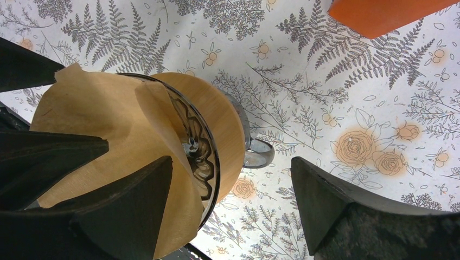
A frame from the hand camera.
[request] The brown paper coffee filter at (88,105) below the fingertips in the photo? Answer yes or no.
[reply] No.
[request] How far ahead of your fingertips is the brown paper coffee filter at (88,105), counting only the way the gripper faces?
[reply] Estimated 0.4 in.
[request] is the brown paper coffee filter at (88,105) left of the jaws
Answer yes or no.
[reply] yes
